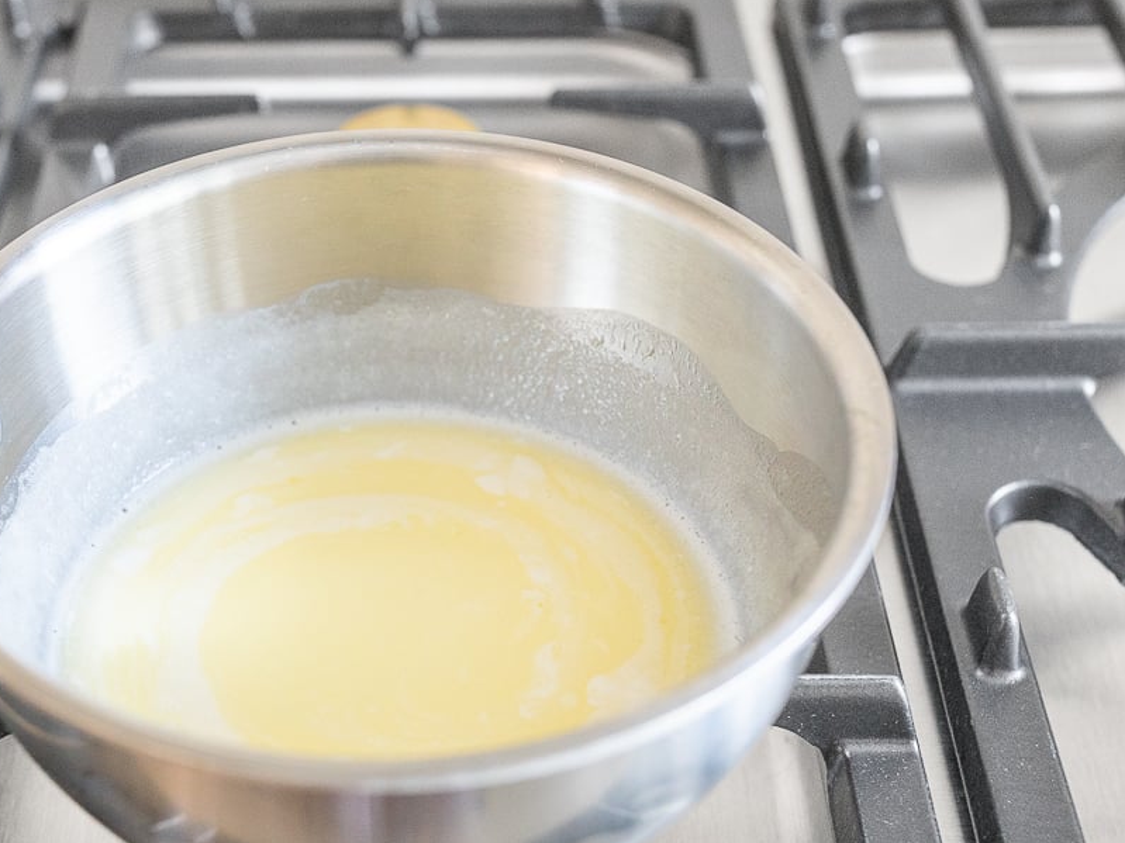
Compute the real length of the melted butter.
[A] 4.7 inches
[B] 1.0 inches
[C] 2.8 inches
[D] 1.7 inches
A
